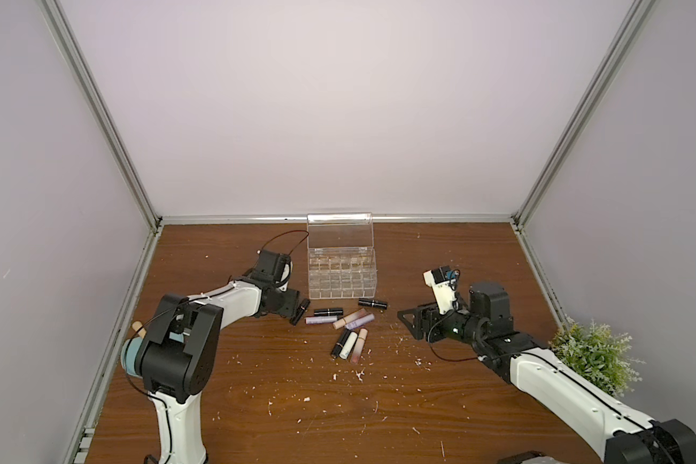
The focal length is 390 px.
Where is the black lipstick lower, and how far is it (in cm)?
(344, 333), 97.1 cm
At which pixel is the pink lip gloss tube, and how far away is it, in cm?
(360, 343), 94.5 cm
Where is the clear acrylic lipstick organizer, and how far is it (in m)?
(341, 256), 1.093 m
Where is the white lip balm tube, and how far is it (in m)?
(350, 340), 0.954 m
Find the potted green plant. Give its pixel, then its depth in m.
(601, 353), 0.747 m
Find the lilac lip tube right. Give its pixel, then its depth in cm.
(366, 319), 99.4 cm
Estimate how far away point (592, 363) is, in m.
0.744
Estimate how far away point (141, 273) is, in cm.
117.4
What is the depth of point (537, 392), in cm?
56.2
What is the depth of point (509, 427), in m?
0.837
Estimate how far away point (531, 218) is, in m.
1.232
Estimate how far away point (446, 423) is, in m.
0.841
